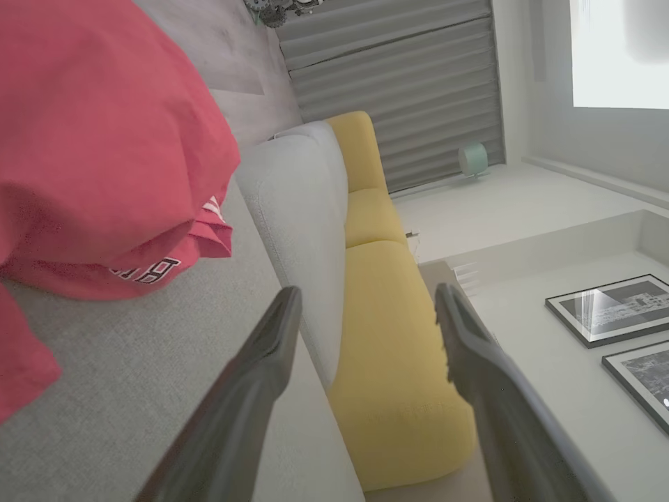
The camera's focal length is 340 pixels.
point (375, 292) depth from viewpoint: 1.34 m
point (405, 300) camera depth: 1.23 m
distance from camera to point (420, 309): 1.17 m
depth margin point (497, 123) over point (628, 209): 1.58 m
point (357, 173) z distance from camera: 2.91 m
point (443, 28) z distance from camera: 3.23 m
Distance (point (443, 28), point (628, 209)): 2.40 m
